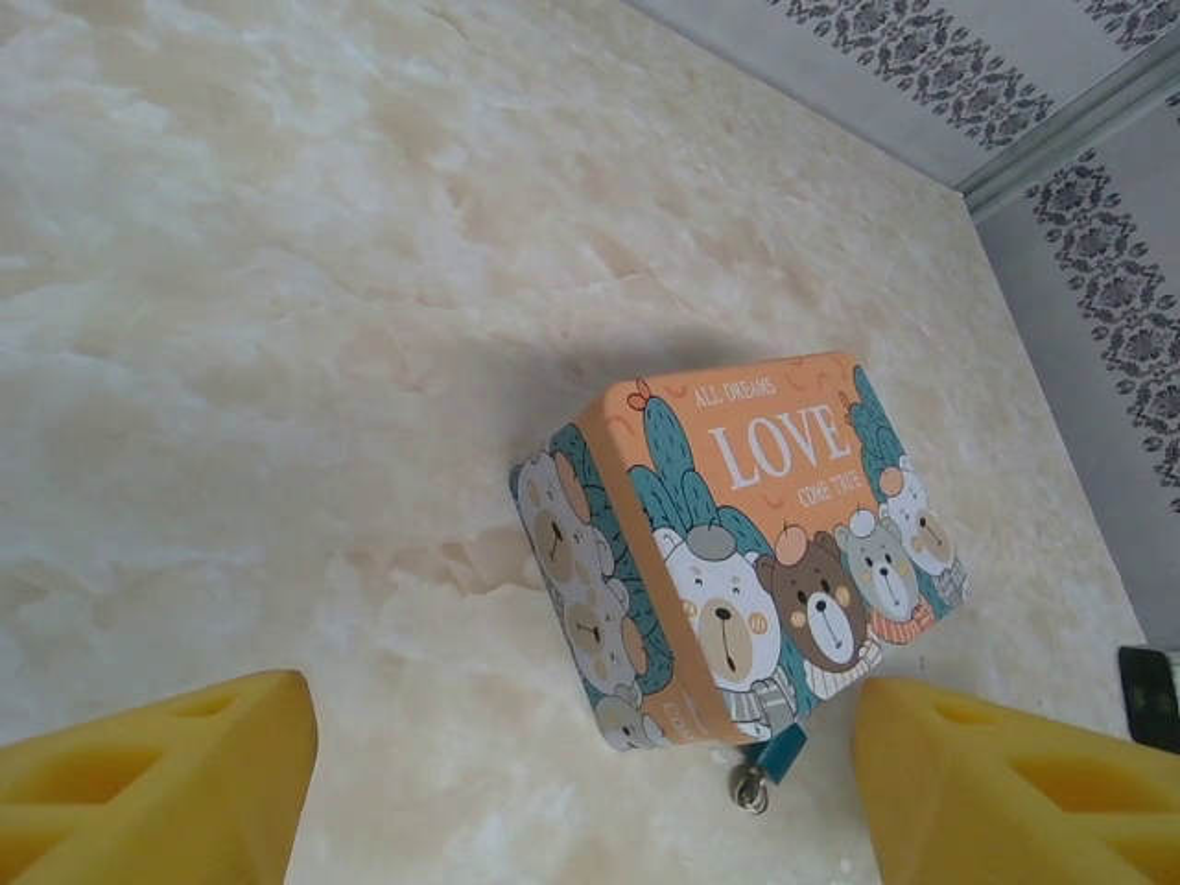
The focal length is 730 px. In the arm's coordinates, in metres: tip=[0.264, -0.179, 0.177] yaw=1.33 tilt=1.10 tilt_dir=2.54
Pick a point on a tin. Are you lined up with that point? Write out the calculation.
Tin: at (738, 535)
Spot straight below the gripper: (265, 795)
Gap right in the picture: about 0.126 m
Gap up in the picture: about 0.086 m
Picture right, in the arm's axes = (cos(yaw), sin(yaw)) = (cos(1.33), sin(1.33)) = (0.238, 0.971)
Picture up, in the arm's axes = (-sin(yaw), cos(yaw)) = (-0.971, 0.238)
Move = gap right * picture right + gap up * picture up = 0.126 * (0.238, 0.971) + 0.086 * (-0.971, 0.238) = (-0.054, 0.143) m
Target = tip + move = (0.264, -0.179) + (-0.054, 0.143) = (0.210, -0.036) m
Distance to move = sqrt((-0.054)^2 + 0.143^2) = 0.153 m
Lined up (within 0.02 m)? 0.153 >= 0.02, so no
